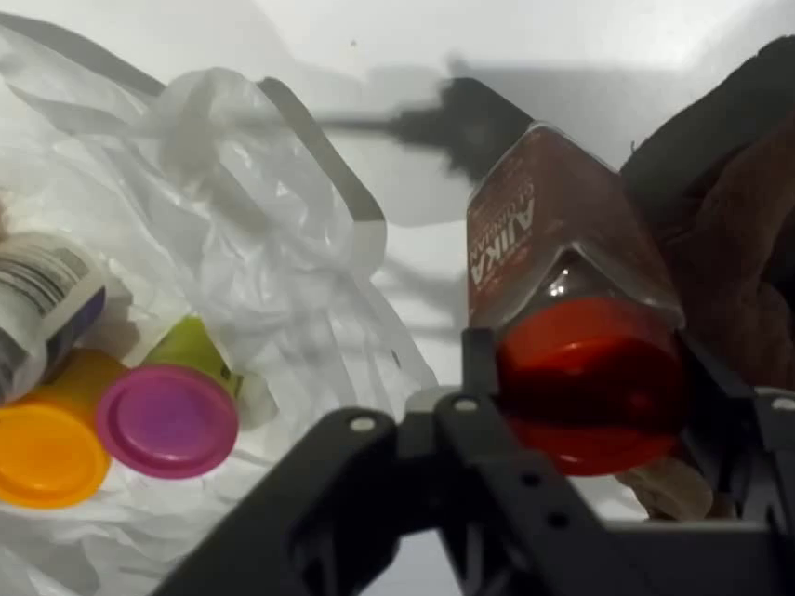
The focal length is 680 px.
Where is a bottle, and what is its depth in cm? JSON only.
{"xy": [572, 294], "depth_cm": 16.1}
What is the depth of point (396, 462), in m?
0.116
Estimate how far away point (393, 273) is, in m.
0.294
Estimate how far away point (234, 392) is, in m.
0.267
